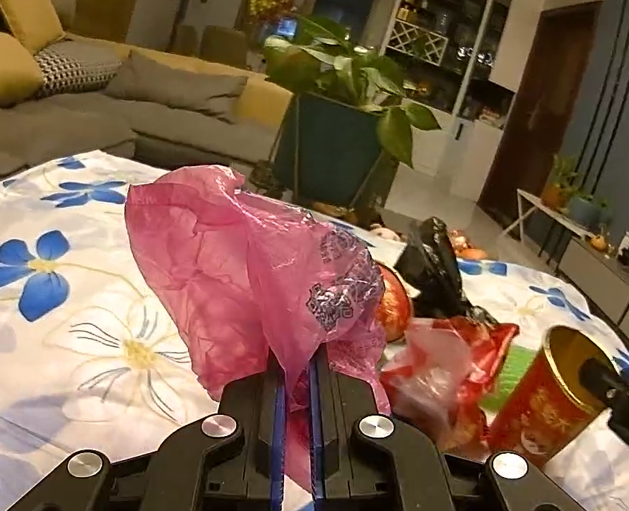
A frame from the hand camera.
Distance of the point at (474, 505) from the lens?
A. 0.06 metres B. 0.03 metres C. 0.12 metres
A
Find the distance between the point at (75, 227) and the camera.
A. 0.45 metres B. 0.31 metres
B
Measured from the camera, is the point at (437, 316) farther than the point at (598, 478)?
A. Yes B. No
A
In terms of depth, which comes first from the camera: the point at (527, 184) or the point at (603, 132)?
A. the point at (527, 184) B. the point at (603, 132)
B
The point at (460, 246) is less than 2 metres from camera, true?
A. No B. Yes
B
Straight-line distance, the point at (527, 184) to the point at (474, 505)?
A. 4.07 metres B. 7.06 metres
A
